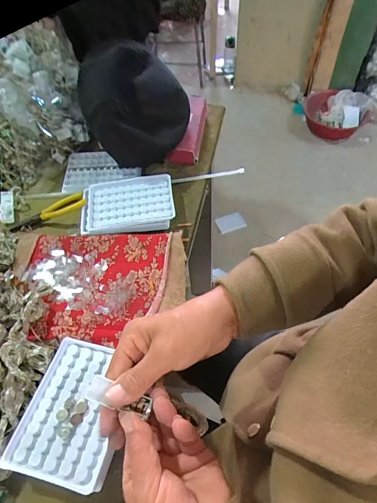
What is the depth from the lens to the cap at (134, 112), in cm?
50.2
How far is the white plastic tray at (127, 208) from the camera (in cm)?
47.0
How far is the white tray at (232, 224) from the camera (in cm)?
138.6
